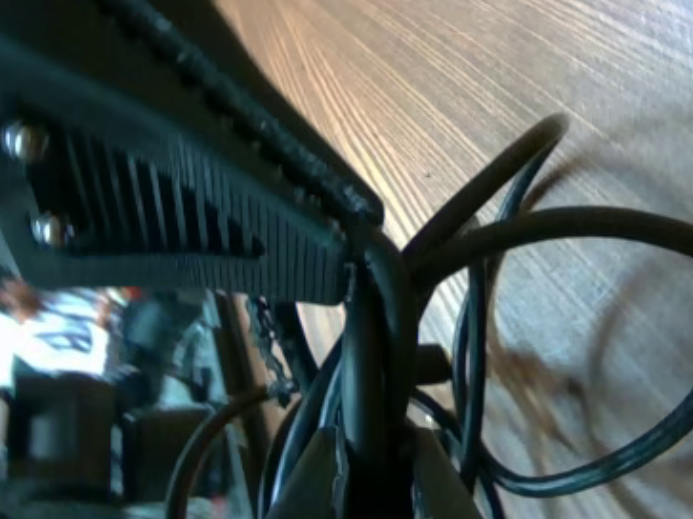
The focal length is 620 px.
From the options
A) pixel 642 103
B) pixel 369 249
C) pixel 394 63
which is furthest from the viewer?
pixel 394 63

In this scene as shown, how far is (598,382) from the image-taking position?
0.186 m

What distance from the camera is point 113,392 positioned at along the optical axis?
412 millimetres

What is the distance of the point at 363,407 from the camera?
0.088 meters

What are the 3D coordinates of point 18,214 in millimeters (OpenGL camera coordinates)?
(-61, 9, -118)

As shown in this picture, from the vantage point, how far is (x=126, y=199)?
0.110m

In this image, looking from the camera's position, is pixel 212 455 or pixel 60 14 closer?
pixel 60 14

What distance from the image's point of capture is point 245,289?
0.368 feet

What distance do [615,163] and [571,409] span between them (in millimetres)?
79

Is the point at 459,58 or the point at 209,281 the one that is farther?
the point at 459,58

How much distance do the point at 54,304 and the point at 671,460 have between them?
8.068ft

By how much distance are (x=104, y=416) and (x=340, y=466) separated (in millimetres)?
354

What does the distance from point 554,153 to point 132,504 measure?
32.4 centimetres

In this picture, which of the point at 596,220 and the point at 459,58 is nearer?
the point at 596,220

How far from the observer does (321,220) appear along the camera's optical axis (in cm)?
9.8

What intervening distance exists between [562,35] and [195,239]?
0.524ft

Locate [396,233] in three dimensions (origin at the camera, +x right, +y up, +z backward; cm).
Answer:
(2.5, 1.3, -30.3)

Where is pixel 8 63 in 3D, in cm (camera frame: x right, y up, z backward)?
(-5.1, 3.0, -9.5)

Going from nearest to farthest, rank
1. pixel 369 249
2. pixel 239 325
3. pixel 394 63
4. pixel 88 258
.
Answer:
pixel 369 249 < pixel 88 258 < pixel 394 63 < pixel 239 325

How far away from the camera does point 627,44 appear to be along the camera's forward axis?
7.19 inches

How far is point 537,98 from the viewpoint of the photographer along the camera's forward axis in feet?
0.714

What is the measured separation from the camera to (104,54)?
0.099m

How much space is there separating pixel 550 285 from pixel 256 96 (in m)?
0.137
